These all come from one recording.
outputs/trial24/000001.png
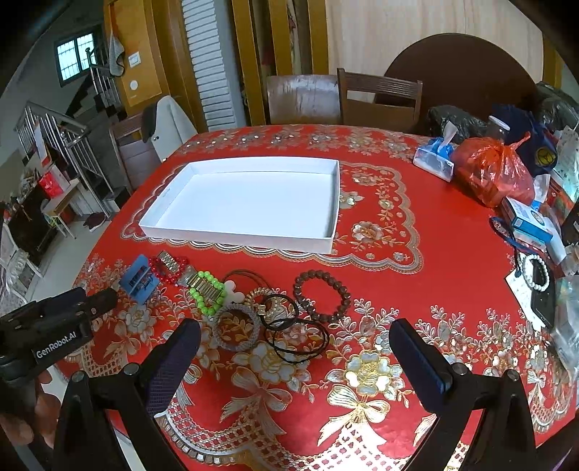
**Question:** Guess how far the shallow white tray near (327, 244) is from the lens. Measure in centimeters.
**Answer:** 28.5

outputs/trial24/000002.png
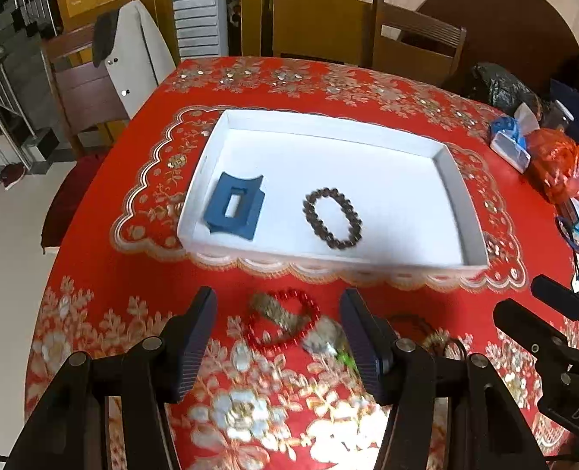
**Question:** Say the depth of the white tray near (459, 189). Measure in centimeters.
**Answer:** 31.2

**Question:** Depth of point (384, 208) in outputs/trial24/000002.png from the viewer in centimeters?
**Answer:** 30.5

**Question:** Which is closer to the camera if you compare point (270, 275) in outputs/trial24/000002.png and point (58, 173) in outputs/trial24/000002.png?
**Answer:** point (270, 275) in outputs/trial24/000002.png

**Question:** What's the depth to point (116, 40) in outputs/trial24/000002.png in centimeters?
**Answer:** 51.2

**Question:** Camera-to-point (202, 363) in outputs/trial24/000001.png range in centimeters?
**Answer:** 22.1

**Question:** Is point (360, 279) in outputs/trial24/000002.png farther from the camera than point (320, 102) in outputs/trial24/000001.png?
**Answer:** No

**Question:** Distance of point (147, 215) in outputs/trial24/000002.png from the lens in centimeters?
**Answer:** 27.6

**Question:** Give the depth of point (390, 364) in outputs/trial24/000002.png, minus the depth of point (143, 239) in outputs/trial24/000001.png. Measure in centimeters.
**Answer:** -28.2

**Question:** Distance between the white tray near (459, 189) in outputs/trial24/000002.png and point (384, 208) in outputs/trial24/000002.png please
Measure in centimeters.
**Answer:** 12.7

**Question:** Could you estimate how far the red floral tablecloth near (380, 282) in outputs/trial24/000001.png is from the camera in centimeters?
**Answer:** 26.9

